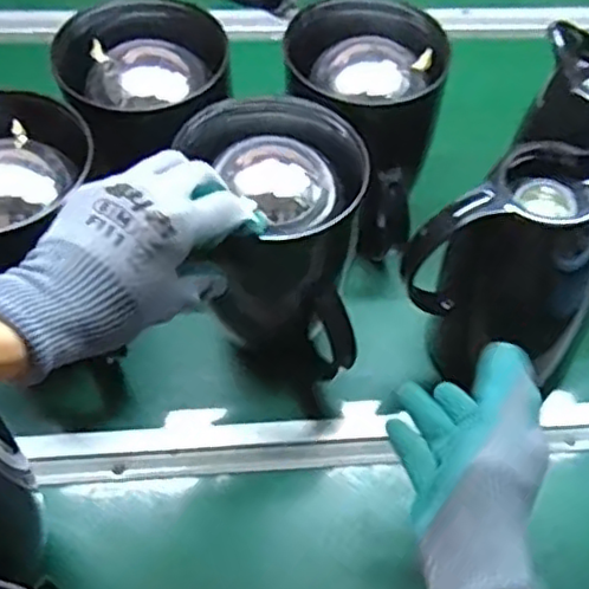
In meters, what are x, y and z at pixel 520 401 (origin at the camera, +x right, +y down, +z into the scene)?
(0.127, 0.060, 0.402)

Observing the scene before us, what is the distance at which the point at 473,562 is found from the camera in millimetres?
337

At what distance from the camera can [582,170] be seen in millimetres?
514

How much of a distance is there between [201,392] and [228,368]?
0.032 m

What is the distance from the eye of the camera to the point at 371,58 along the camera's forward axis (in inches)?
24.66

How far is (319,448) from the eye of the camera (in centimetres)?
59.6

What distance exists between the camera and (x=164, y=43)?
0.617 meters

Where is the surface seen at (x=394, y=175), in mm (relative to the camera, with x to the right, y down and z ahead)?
(84, -95, 619)

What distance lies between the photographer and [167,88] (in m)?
0.628

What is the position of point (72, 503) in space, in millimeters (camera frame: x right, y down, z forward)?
(-162, 156, 557)

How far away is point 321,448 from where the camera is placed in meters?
0.596

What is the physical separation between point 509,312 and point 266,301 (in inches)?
7.42

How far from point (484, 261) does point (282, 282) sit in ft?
0.501

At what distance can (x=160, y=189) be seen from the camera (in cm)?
42.1

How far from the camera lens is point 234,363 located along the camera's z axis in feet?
2.174

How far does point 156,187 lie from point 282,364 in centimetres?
26.6

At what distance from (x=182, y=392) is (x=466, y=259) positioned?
0.263 m
